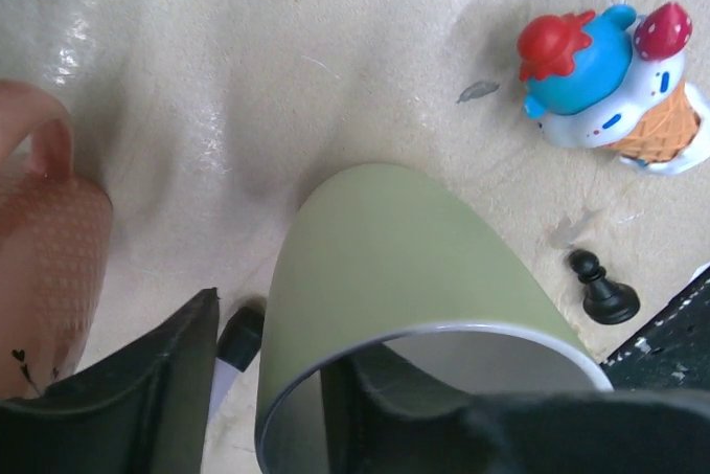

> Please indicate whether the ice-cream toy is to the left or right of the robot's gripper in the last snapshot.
right
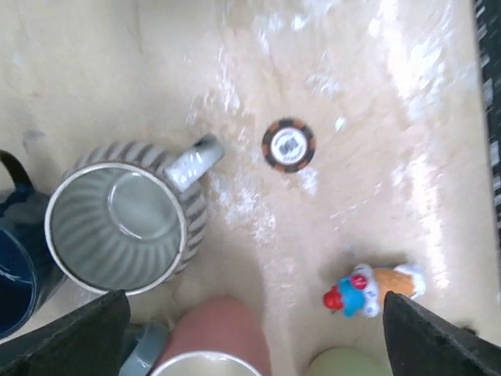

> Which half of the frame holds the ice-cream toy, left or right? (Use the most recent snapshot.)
right
